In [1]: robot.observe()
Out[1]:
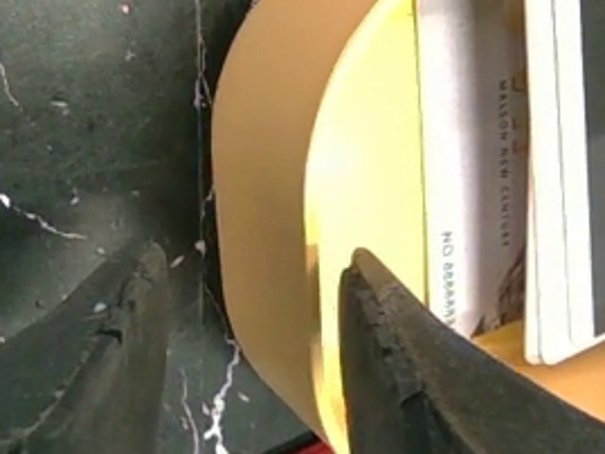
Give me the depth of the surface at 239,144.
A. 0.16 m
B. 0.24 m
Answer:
A.
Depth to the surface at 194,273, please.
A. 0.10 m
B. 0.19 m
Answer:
B.
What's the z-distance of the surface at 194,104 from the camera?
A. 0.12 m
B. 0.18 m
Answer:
B.
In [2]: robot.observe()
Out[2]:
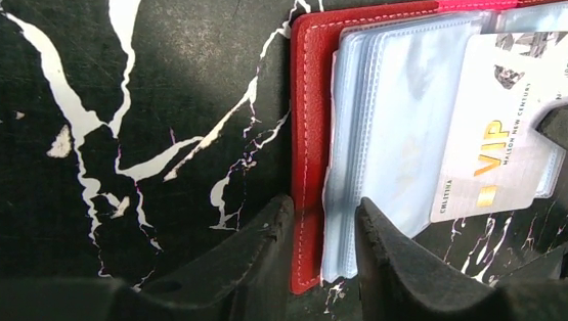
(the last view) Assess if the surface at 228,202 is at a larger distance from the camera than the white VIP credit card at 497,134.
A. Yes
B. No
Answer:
B.
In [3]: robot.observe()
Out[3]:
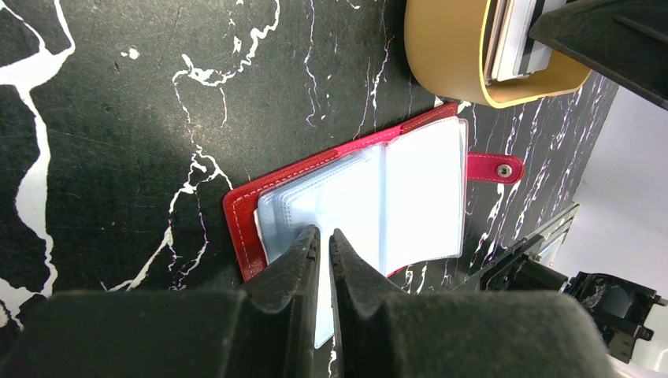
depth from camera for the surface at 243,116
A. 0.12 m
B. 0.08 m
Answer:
A.
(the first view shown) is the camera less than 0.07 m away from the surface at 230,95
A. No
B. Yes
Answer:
A.
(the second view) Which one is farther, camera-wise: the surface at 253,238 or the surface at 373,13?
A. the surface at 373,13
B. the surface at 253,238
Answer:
A.
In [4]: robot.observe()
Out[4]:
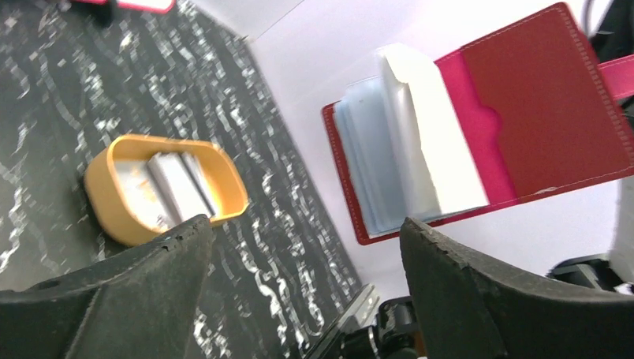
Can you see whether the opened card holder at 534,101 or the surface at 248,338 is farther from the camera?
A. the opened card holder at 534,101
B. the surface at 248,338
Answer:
B.
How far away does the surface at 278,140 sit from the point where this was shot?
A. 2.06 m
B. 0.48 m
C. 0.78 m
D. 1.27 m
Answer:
C.
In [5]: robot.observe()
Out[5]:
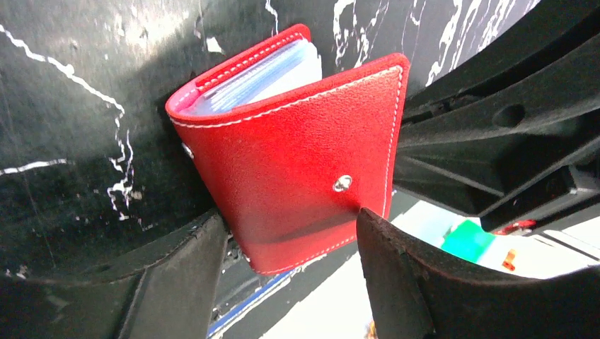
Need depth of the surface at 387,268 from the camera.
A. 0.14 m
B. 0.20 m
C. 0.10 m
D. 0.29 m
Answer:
C.
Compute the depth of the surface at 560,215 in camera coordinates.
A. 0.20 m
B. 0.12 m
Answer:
B.
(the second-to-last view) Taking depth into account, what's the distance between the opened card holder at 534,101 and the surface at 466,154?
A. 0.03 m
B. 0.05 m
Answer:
B.
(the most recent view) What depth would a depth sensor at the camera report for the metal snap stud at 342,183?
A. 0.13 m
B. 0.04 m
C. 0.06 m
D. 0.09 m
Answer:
A.
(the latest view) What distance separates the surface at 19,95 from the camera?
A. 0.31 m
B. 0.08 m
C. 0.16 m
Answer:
B.
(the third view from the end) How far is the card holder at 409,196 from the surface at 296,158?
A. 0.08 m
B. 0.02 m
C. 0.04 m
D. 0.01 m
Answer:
A.
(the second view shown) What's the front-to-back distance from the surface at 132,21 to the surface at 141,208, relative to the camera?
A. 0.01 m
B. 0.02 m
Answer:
B.
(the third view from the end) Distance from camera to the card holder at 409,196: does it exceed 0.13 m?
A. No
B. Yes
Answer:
B.
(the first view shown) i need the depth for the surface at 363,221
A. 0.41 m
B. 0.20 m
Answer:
B.
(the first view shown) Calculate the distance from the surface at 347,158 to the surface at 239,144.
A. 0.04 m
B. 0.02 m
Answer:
A.
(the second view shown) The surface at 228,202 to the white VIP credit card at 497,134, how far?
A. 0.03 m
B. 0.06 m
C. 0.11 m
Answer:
C.
